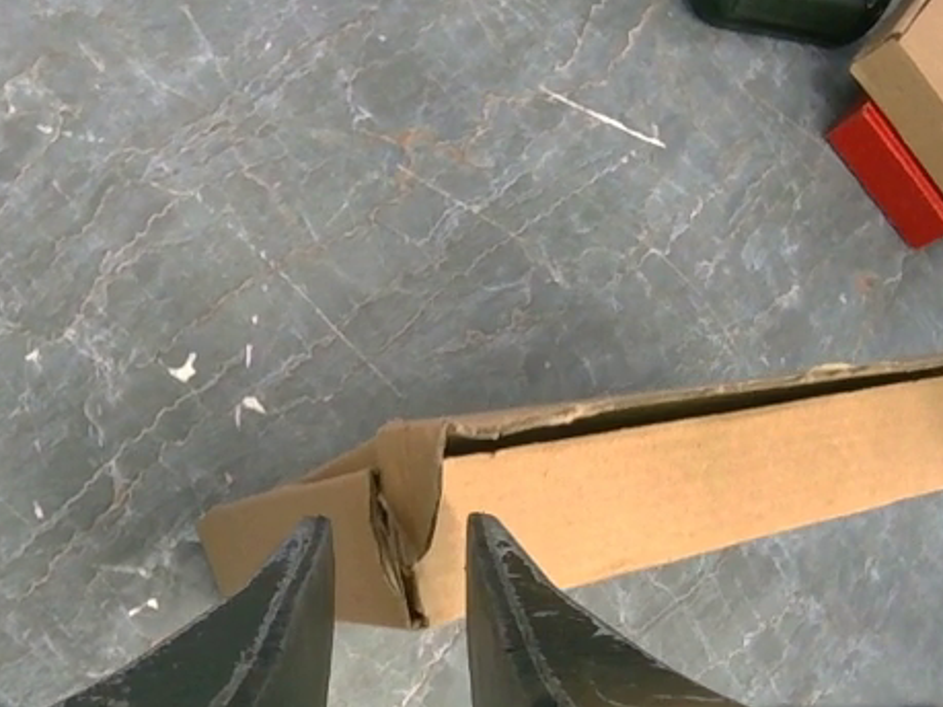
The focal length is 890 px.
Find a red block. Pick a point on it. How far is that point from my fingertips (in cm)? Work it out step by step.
Where the fingertips would meet: at (397, 537), depth ~ 14.9 cm
Red block: at (863, 136), depth ~ 45.5 cm
Forward = object depth - fingertip depth = 45.5 - 14.9 = 30.6 cm
Right of the fingertips ~ 23.7 cm
Down from the fingertips ~ -16.8 cm
Straight-line distance = sqrt(forward**2 + right**2 + down**2) = sqrt(30.6**2 + 23.7**2 + (-16.8)**2) = 42.2 cm
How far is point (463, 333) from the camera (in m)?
0.341
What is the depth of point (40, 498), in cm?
26.3
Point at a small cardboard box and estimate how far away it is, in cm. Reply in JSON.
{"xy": [935, 72], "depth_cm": 43.3}
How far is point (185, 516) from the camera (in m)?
0.280
